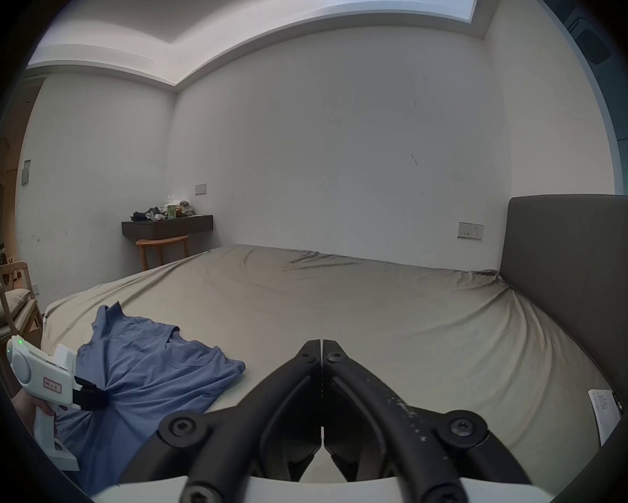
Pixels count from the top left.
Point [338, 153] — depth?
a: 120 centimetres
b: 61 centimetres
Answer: a
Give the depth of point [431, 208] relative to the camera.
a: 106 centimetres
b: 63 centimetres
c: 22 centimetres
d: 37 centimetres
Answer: a
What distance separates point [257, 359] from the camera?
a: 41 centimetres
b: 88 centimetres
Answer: a
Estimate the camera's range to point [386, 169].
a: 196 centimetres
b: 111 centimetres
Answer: b
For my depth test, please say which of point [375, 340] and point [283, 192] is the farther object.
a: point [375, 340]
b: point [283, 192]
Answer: b
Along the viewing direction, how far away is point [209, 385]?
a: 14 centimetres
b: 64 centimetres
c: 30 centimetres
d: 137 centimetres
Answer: c
